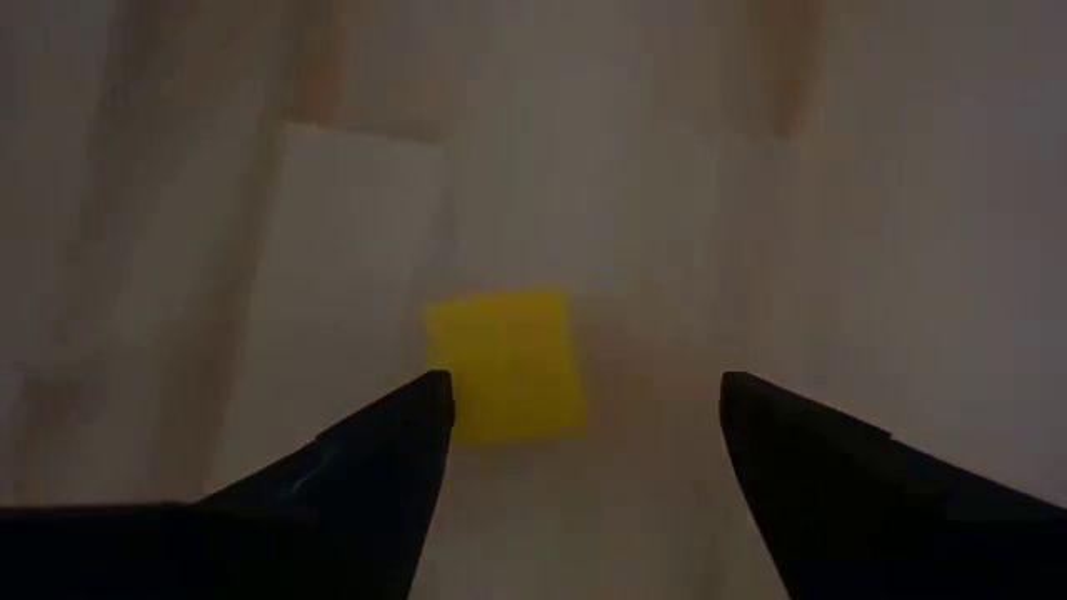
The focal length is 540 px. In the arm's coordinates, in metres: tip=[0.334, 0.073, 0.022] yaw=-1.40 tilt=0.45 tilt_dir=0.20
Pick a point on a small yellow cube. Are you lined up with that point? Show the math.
Small yellow cube: at (504, 362)
Spot straight below the gripper: (590, 393)
Error right in the image ≈ -0.018 m
Error up in the image ≈ 0.006 m
Image right, in the arm's axes = (cos(yaw), sin(yaw)) = (cos(-1.40), sin(-1.40)) = (0.170, -0.985)
Image up, in the arm's axes = (-sin(yaw), cos(yaw)) = (0.985, 0.170)
Move = error right × image right + error up × image up = -0.018 × (0.170, -0.985) + 0.006 × (0.985, 0.170) = (0.003, 0.019) m
New position = tip + move = (0.334, 0.073) + (0.003, 0.019) = (0.337, 0.092) m
Length of the move = √(0.003² + 0.019²) = 0.019 m
Lined up (within 0.02 m)? 0.019 < 0.02, so yes
